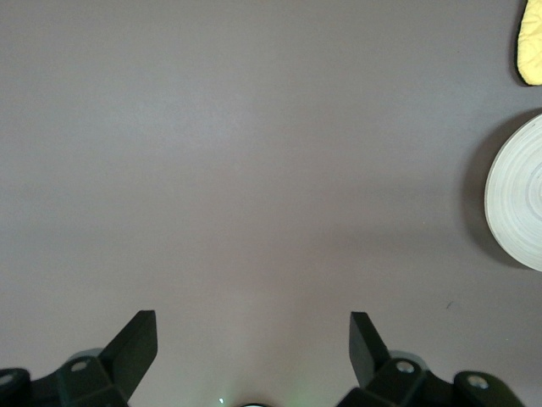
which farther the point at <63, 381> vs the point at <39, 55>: the point at <39, 55>
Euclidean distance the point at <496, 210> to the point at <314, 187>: 12.7 in
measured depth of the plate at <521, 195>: 22.9 in
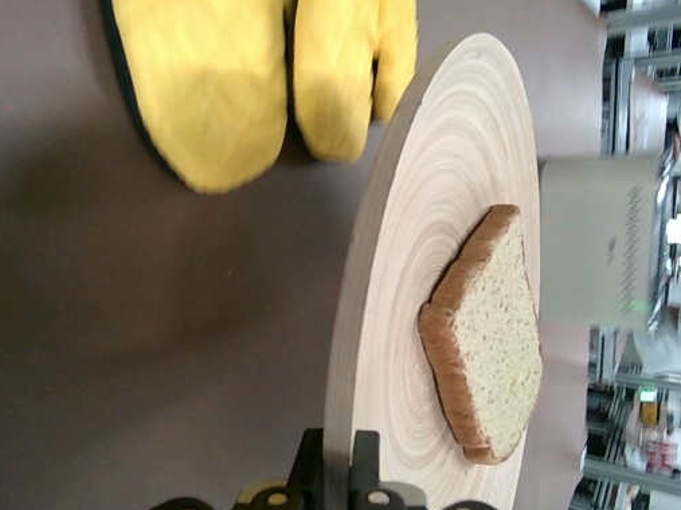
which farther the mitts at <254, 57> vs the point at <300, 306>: the point at <300, 306>
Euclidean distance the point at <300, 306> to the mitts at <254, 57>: 5.7 in
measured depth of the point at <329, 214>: 13.7 in
